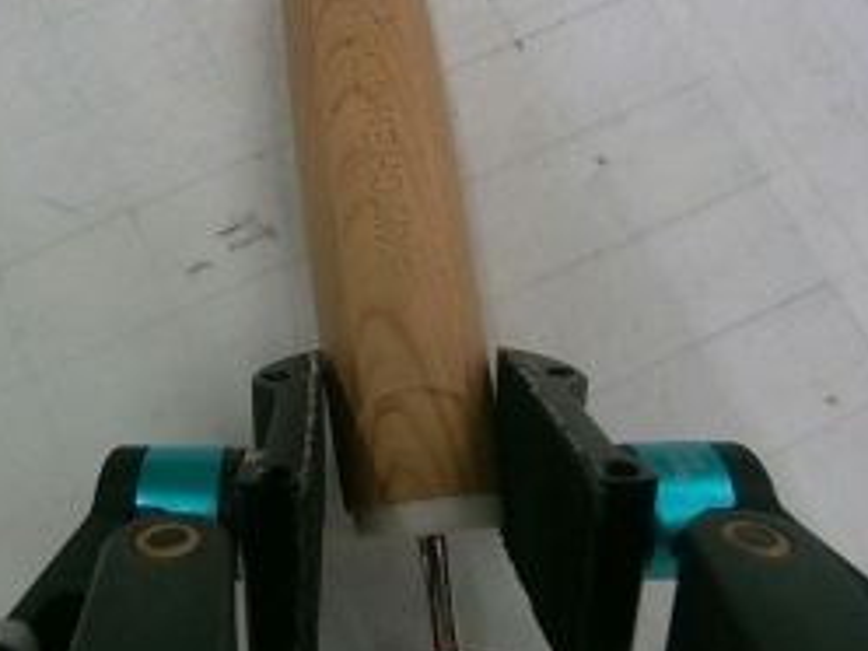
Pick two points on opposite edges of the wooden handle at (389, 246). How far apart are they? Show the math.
Real span ≈ 2.2 cm
Edges: (313, 256), (466, 236)
Span in the image = √((466 − 313)² + (256 − 236)²) = 154 px
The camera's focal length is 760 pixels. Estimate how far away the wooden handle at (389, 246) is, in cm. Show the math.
Depth = focal length × real span ÷ span in the image = 760 × 2.2 ÷ 154 = 10.9 cm
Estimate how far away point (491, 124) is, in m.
0.127
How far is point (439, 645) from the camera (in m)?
0.105
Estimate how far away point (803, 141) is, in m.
0.124
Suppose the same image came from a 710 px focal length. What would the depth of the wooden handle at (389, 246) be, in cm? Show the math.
Depth = focal length × real span ÷ span in the image = 710 × 2.2 ÷ 154 = 10.1 cm
